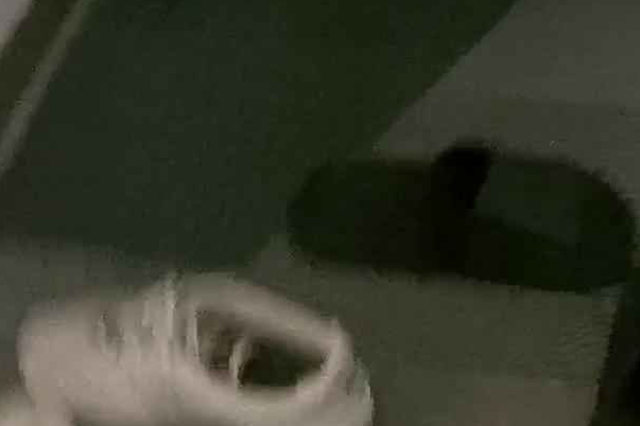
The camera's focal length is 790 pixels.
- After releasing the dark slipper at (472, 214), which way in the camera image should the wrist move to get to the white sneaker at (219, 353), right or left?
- Left
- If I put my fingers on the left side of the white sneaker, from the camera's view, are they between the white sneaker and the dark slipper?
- No
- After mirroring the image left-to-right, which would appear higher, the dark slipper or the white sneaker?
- The dark slipper
